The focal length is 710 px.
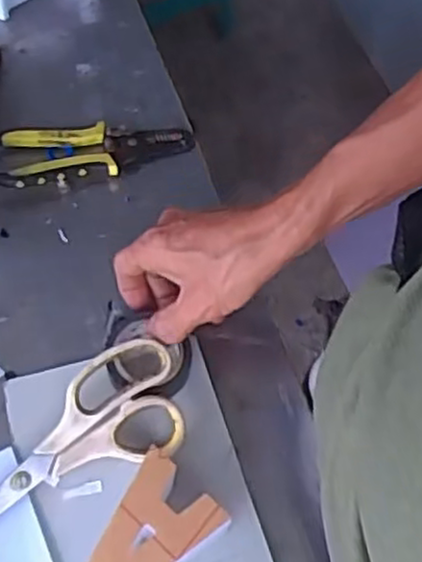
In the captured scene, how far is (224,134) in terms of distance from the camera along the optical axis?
5.364 feet

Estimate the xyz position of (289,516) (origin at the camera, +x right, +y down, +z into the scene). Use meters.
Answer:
(0.049, 0.147, 0.487)

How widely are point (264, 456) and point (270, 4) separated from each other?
60.85 inches

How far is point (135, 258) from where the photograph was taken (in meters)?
0.484

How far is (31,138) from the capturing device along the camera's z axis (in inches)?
23.43

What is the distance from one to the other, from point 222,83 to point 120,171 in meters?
1.176

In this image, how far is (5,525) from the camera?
0.457m

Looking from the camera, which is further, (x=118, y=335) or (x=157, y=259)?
(x=118, y=335)

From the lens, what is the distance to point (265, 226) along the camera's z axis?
0.440 metres

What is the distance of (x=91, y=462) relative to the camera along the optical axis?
1.566 ft

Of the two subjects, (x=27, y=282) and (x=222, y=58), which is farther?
(x=222, y=58)

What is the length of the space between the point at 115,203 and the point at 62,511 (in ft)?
0.798

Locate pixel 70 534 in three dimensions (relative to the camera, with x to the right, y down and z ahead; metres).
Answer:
(-0.088, 0.155, 0.462)

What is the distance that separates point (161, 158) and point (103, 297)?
0.142 meters

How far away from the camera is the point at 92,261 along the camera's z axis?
0.555 meters

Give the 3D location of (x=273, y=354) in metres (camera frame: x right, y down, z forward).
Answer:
(0.044, 0.052, 0.536)

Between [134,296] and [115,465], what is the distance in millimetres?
115

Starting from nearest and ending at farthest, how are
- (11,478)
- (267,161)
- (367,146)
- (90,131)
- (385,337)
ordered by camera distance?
1. (385,337)
2. (367,146)
3. (11,478)
4. (90,131)
5. (267,161)

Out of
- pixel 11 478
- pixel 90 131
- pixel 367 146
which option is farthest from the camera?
pixel 90 131

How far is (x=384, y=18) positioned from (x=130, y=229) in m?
1.348

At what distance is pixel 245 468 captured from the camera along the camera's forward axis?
1.631 feet

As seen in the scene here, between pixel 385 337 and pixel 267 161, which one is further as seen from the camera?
pixel 267 161

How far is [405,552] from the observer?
0.307 m
